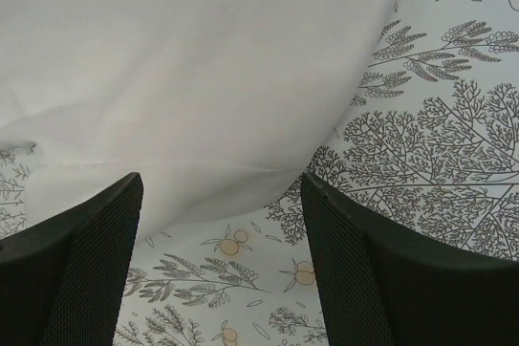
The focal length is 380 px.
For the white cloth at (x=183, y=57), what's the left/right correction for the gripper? Left: 2.2 cm
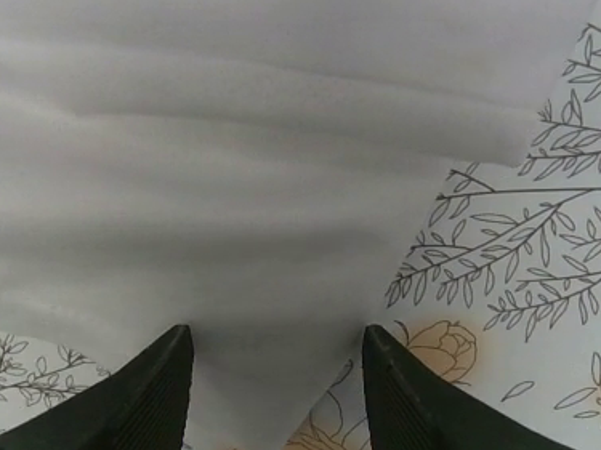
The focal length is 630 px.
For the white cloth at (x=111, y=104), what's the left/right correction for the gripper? Left: 3.6 cm
